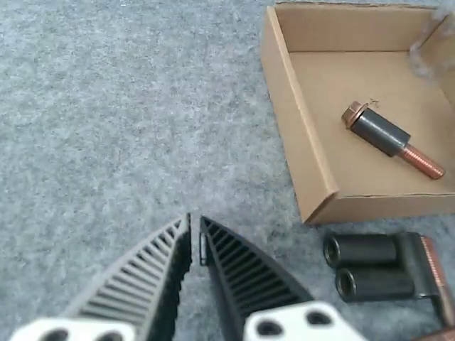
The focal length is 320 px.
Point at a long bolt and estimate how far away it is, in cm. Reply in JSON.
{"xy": [364, 121], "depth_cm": 23.4}
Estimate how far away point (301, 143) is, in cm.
19.4
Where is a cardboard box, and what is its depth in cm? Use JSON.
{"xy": [330, 56], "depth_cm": 29.1}
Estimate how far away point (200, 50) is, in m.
0.268
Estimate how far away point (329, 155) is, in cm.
23.9
